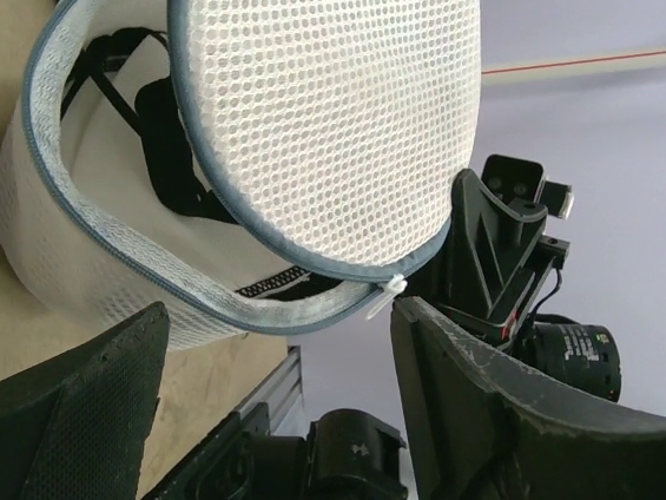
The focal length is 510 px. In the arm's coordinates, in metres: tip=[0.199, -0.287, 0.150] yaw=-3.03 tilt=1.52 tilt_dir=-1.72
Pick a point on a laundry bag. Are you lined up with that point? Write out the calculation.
Laundry bag: at (238, 145)
Spot straight below the gripper: (201, 312)
Offset right in the picture ≈ -0.021 m, after correcting for the viewing angle (in raw pixels, the point is right of the landing spot)
Offset up in the picture ≈ 0.044 m
Picture right, in the arm's axes = (cos(yaw), sin(yaw)) = (cos(-3.03), sin(-3.03)) = (-0.994, -0.111)
Picture up, in the arm's axes = (-sin(yaw), cos(yaw)) = (0.111, -0.994)
Move = offset right * picture right + offset up * picture up = -0.021 * (-0.994, -0.111) + 0.044 * (0.111, -0.994) = (0.026, -0.041) m
New position = tip + move = (0.199, -0.287) + (0.026, -0.041) = (0.225, -0.328) m
Length of the move = sqrt(0.026^2 + (-0.041)^2) = 0.049 m
Lined up (within 0.02 m)? 0.049 >= 0.02, so no
